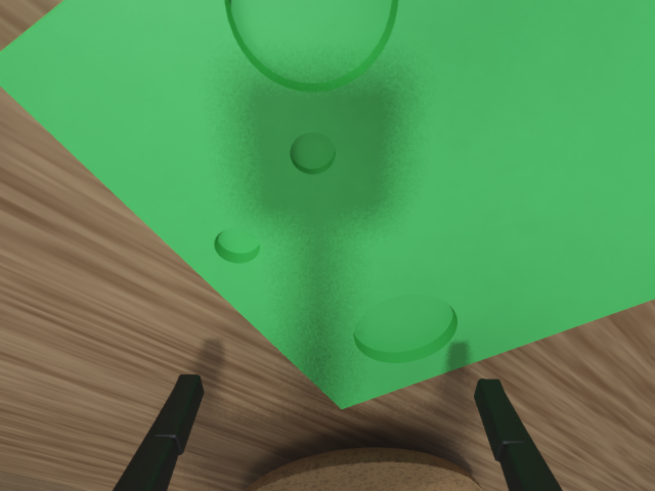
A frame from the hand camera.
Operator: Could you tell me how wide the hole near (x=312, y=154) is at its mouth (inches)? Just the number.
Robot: 0.5
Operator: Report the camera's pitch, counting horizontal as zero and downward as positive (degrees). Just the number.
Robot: 52
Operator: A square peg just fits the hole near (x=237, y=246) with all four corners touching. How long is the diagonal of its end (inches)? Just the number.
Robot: 0.6
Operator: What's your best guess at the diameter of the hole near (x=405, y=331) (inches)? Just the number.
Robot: 1.6
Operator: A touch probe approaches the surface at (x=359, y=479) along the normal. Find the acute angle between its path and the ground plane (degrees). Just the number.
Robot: 90
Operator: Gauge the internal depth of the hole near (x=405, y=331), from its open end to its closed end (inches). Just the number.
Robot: 0.2
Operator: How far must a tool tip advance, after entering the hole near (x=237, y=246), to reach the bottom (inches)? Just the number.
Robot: 0.2
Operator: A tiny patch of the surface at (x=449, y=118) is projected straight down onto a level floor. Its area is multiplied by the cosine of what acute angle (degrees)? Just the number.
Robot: 0
